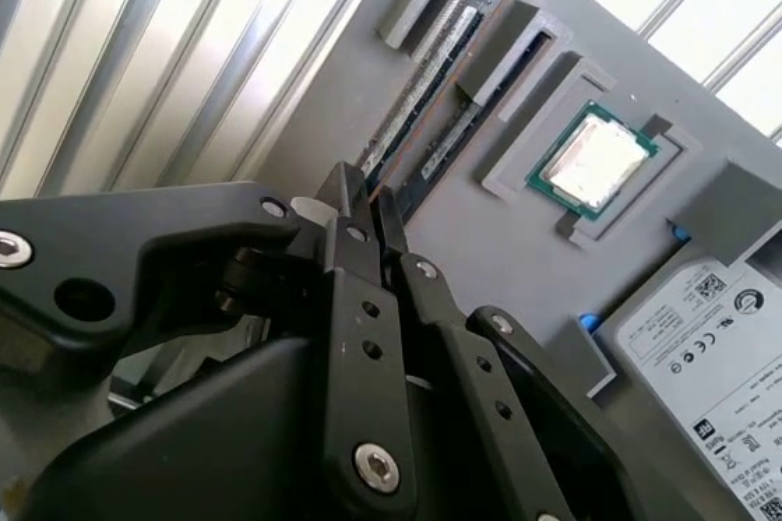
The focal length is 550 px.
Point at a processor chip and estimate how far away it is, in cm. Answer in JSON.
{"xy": [596, 155], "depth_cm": 20.8}
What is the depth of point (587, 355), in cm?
24.0
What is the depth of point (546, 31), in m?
0.17
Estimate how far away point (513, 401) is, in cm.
8.7
